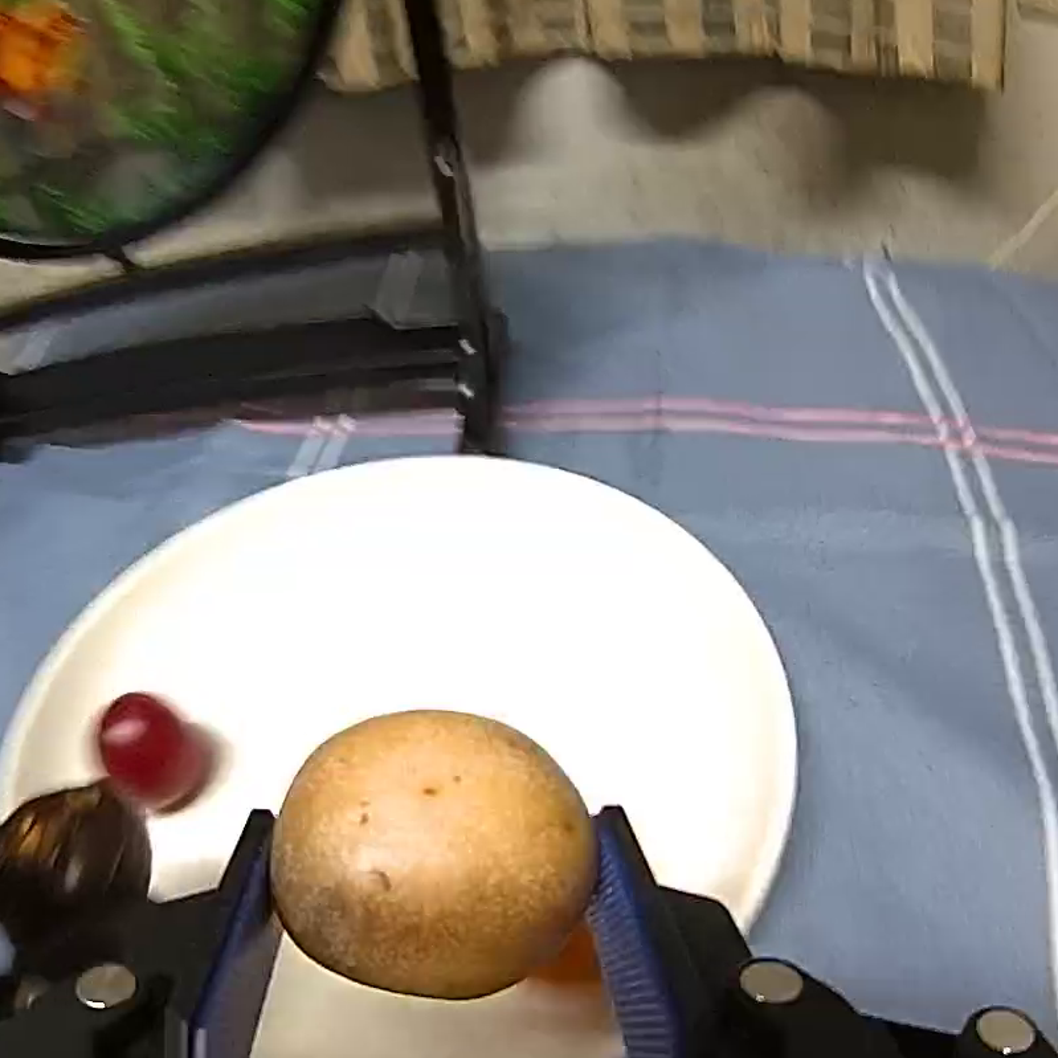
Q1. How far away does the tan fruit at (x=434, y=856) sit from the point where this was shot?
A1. 9.8 cm

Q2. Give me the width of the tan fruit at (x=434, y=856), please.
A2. 4.3 cm

